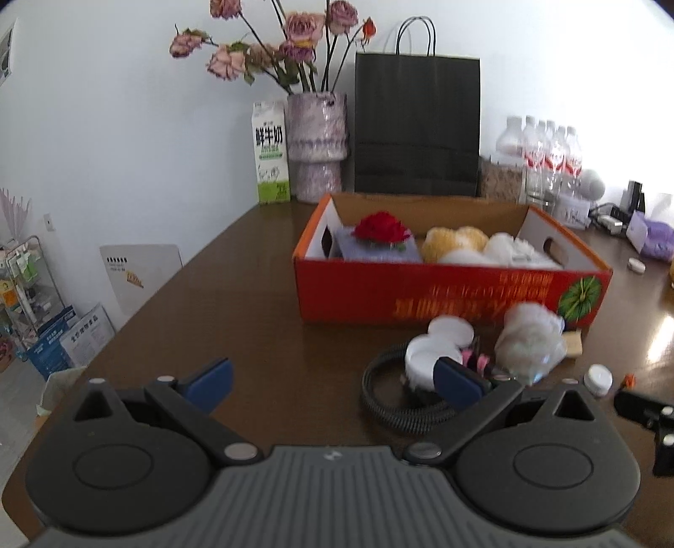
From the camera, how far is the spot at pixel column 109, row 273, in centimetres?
104.8 centimetres
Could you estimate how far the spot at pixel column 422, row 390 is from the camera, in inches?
7.9 inches
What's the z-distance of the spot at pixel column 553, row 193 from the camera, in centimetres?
56.0 centimetres
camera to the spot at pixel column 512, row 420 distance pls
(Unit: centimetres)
7.8 centimetres
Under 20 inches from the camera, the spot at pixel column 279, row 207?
Nope
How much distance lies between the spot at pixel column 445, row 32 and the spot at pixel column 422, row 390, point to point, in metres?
0.743 metres
